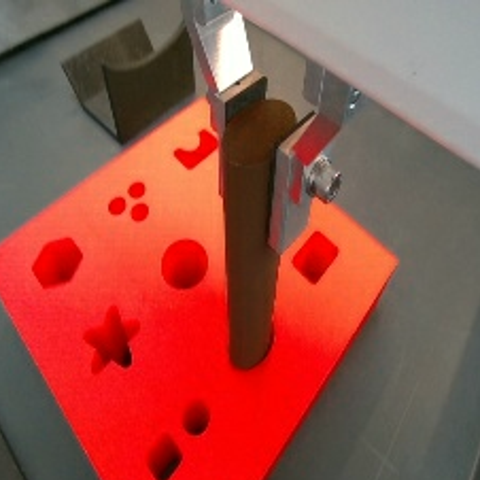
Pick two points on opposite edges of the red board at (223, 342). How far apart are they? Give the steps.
Actual size ≈ 22.2 cm
Edges: (98, 173), (291, 434)
Apparent size = √((291 - 98)² + (434 - 173)²) = 325 px
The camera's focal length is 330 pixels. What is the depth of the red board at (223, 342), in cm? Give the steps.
Depth = focal length · actual size / apparent size = 330 · 22.2 / 325 = 22.5 cm
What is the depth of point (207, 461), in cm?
18.9
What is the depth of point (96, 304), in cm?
23.0
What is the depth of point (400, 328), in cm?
28.8
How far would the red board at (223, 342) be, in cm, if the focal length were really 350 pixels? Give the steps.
Depth = focal length · actual size / apparent size = 350 · 22.2 / 325 = 23.9 cm
